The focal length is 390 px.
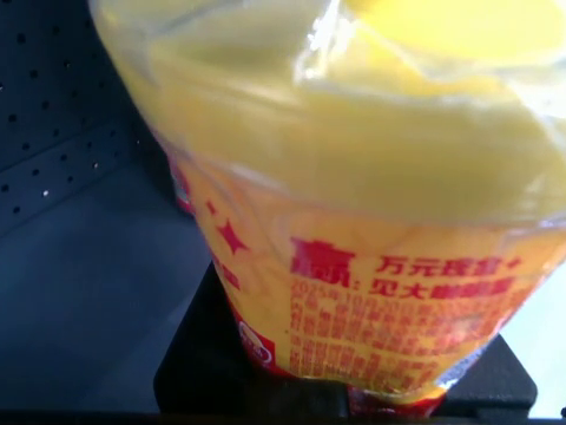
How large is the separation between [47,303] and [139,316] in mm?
65

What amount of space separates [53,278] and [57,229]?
1.92 inches

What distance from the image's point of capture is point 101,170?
1.209 feet

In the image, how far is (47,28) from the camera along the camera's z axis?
0.265 m

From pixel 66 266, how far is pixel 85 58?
16.0cm

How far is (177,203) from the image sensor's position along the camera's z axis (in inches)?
14.66

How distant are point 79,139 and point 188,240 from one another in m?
0.123

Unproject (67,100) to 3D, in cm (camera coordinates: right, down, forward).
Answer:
(-16.5, -8.6, 30.4)

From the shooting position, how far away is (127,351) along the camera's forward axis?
0.875 feet

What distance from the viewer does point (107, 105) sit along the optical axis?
34.0 cm

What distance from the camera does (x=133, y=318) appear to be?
28.5 centimetres

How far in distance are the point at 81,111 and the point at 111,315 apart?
0.165 metres

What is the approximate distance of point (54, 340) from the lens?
264mm

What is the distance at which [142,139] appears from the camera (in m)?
0.395

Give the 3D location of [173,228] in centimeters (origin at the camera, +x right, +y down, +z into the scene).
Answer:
(-9.7, 1.4, 35.3)

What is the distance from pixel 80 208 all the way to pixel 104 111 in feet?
0.286

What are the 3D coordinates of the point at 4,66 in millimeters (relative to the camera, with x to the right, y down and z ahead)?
(-178, -93, 253)

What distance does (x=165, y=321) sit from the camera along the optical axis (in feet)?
0.940
